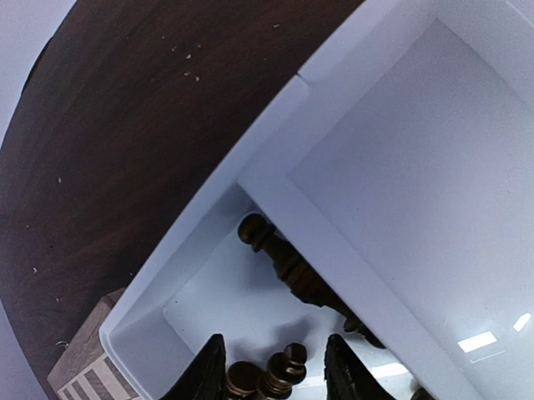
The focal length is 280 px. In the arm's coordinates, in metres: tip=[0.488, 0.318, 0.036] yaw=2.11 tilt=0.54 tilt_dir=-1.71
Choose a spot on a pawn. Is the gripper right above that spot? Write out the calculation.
Pawn: pixel (286, 370)
Where the gripper would land: (289, 332)
Offset right in the image ≈ 0.003 m
Offset up in the image ≈ -0.013 m
Image right, in the arm's axes = (cos(yaw), sin(yaw)) = (cos(2.11), sin(2.11)) = (-0.513, 0.858)
Image up, in the arm's axes = (-sin(yaw), cos(yaw)) = (-0.858, -0.513)
Move = offset right * image right + offset up * image up = 0.003 * (-0.513, 0.858) + (-0.013) * (-0.858, -0.513) = (0.010, 0.009) m
Target = tip + move = (0.488, 0.318) + (0.010, 0.009) = (0.498, 0.327) m
Length of the move = sqrt(0.010^2 + 0.009^2) = 0.013 m
Lined up (within 0.02 m)? 0.013 < 0.02, so yes
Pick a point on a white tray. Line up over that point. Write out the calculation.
White tray: pixel (388, 162)
Where the gripper would land: (289, 332)
Offset right in the image ≈ 0.035 m
Offset up in the image ≈ 0.066 m
Image right, in the arm's axes = (cos(yaw), sin(yaw)) = (cos(2.11), sin(2.11)) = (-0.513, 0.858)
Image up, in the arm's axes = (-sin(yaw), cos(yaw)) = (-0.858, -0.513)
Move = offset right * image right + offset up * image up = 0.035 * (-0.513, 0.858) + 0.066 * (-0.858, -0.513) = (-0.075, -0.004) m
Target = tip + move = (0.488, 0.318) + (-0.075, -0.004) = (0.413, 0.314) m
Length of the move = sqrt((-0.075)^2 + (-0.004)^2) = 0.075 m
Lined up before the move (within 0.02 m)? 0.075 >= 0.02, so no
